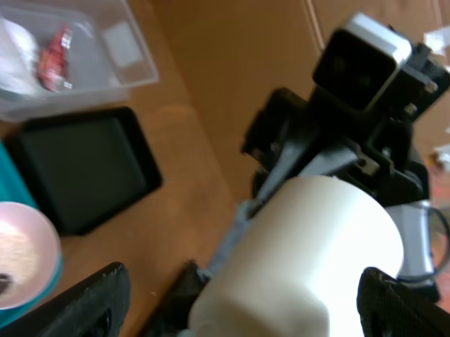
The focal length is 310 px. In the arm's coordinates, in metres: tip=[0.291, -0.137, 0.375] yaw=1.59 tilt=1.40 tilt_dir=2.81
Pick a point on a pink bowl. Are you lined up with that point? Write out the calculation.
Pink bowl: at (15, 214)
Going straight down, the gripper lands: left of the image
Offset right in the image ≈ 0.074 m
Offset up in the image ≈ 0.169 m
Image right, in the arm's axes = (cos(yaw), sin(yaw)) = (cos(1.59), sin(1.59)) = (-0.019, 1.000)
Image up, in the arm's axes = (-sin(yaw), cos(yaw)) = (-1.000, -0.019)
Move = offset right × image right + offset up × image up = 0.074 × (-0.019, 1.000) + 0.169 × (-1.000, -0.019) = (-0.170, 0.071) m
Goal = tip + move = (0.291, -0.137) + (-0.170, 0.071) = (0.121, -0.066) m
Distance to move = √((-0.170)² + 0.071²) = 0.184 m
Lined up (within 0.02 m)? 0.184 ≥ 0.02, so no
